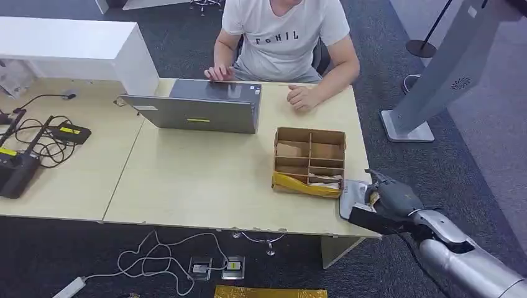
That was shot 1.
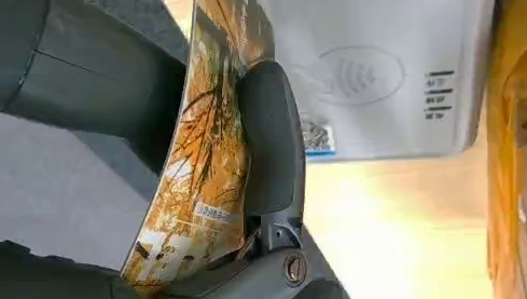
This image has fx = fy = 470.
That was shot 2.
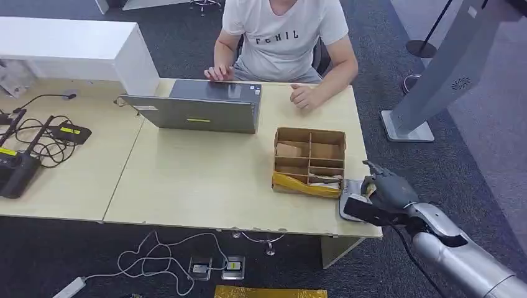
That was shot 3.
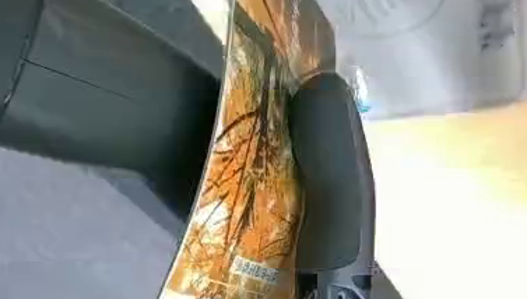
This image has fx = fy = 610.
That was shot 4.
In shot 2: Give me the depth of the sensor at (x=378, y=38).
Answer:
15.1 cm.
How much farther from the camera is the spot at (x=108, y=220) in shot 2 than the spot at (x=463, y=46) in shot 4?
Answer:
187.2 cm.
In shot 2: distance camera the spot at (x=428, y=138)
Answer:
18.4 cm.
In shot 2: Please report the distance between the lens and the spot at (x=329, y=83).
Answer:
16.8 cm.
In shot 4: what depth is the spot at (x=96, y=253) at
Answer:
206.5 cm.
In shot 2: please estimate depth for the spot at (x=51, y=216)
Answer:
211.1 cm.
